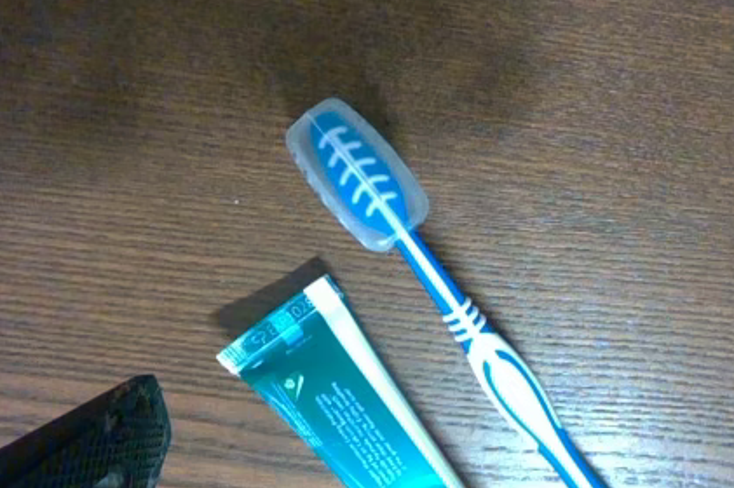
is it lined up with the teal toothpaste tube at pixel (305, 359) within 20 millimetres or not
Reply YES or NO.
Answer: NO
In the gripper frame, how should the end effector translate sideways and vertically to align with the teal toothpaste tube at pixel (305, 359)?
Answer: Left by 34 millimetres / down by 27 millimetres
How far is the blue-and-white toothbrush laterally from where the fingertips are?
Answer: Left by 18 millimetres
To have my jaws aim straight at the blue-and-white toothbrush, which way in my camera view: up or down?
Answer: Up
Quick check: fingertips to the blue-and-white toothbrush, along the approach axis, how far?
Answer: 47 millimetres
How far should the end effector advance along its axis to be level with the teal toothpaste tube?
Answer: 43 millimetres
